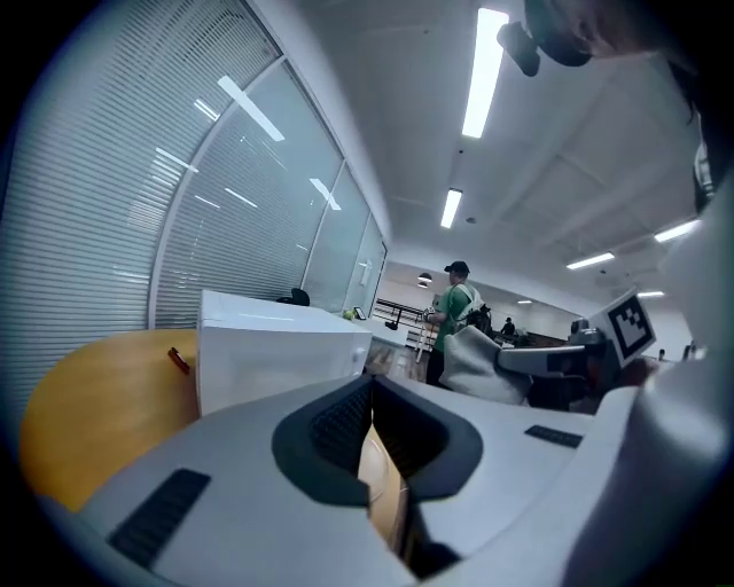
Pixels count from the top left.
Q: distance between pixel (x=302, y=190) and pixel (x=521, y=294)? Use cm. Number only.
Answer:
550
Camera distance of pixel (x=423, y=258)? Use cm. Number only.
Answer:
452
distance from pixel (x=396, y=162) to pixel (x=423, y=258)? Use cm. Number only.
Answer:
255
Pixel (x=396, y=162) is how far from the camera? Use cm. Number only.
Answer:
264
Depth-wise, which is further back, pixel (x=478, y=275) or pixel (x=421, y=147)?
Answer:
pixel (x=478, y=275)
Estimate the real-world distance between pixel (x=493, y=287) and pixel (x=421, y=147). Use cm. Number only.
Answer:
385
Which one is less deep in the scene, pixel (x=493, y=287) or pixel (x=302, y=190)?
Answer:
pixel (x=302, y=190)
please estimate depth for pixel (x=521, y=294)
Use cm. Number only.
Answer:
387
